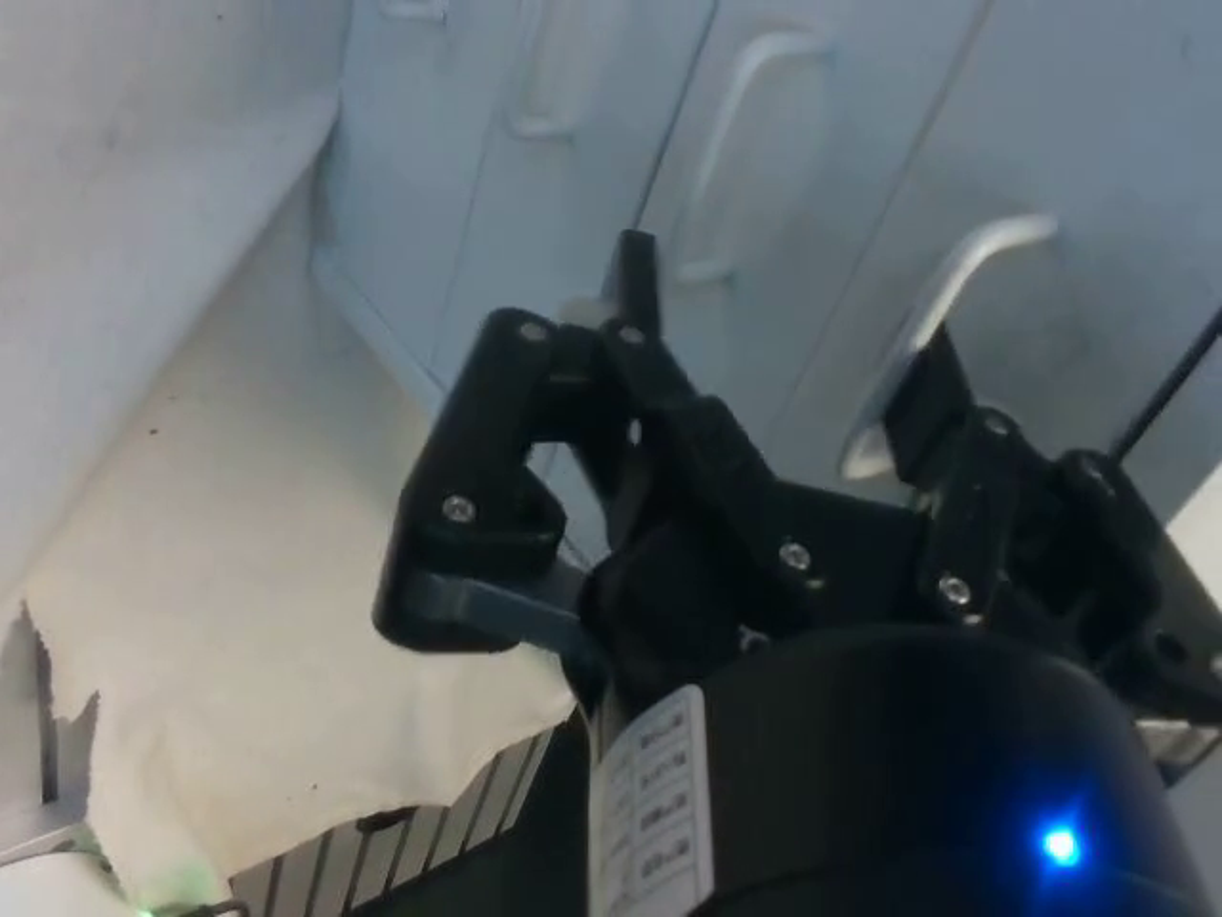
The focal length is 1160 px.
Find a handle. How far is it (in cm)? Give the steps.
Pixel: (770, 125)
Endpoints: (707, 143), (807, 180)
Size in the image = sqrt((807 - 707)^2 + (180 - 143)^2) = 107 px
Real size ≈ 2.7 cm
Distance = focal length * real size / size in the image = 1160 * 2.7 / 107 = 29.3 cm
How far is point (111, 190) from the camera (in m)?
0.423
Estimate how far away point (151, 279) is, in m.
0.446
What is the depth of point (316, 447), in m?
0.582
